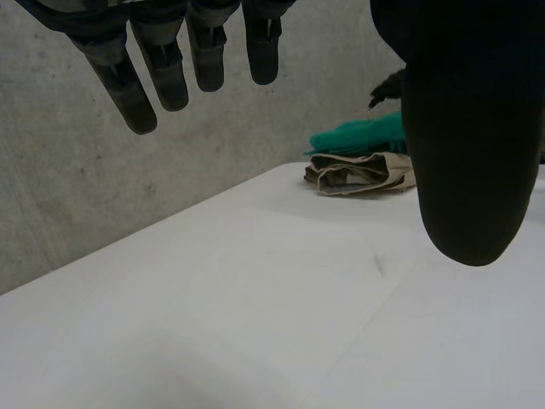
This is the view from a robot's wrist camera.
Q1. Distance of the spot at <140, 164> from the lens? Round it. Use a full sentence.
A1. The photo places the spot at <140, 164> at a depth of 27 inches.

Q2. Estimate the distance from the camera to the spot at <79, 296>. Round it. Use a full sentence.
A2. The spot at <79, 296> appears at a camera distance of 19 inches.

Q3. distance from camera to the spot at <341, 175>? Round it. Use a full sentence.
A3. The camera sees the spot at <341, 175> at a depth of 26 inches.

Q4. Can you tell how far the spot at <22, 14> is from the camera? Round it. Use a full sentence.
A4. Looking through the camera, the spot at <22, 14> is about 21 inches away.

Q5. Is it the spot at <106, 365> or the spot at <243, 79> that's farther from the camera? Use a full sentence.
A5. Between the spot at <243, 79> and the spot at <106, 365>, the one that lies farther from the camera is the spot at <243, 79>.

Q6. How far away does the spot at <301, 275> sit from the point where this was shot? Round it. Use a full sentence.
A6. From the lens, the spot at <301, 275> is about 16 inches away.

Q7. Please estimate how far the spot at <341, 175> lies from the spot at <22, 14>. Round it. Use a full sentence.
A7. The estimated distance from the spot at <22, 14> to the spot at <341, 175> is 24 inches.

